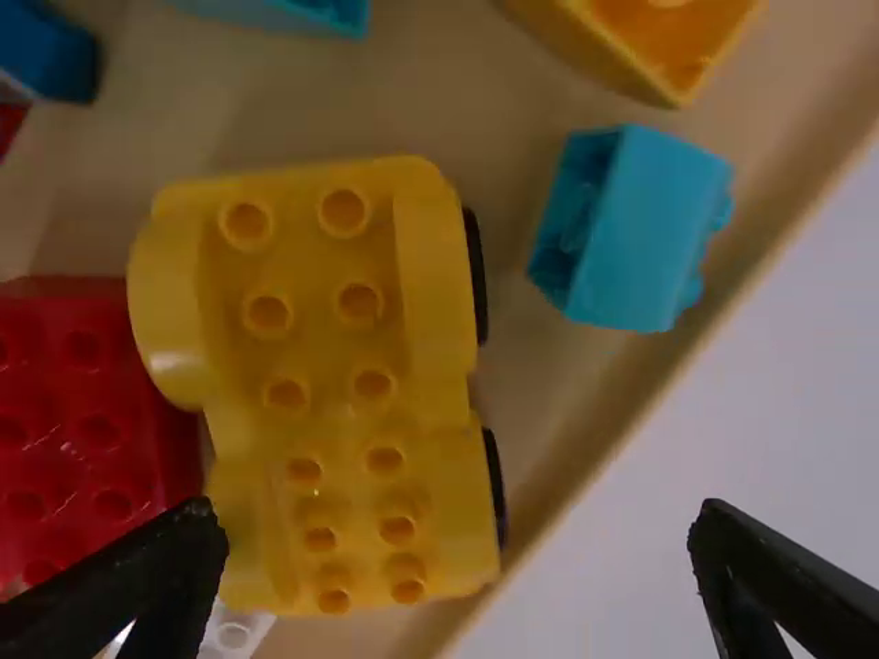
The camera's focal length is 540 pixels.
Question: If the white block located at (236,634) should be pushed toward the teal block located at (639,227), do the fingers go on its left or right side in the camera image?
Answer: Left

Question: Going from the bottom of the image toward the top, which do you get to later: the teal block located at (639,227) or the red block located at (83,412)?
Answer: The teal block

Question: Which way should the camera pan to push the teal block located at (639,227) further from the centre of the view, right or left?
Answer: Left

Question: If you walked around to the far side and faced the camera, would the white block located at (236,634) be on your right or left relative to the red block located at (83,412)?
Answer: Left

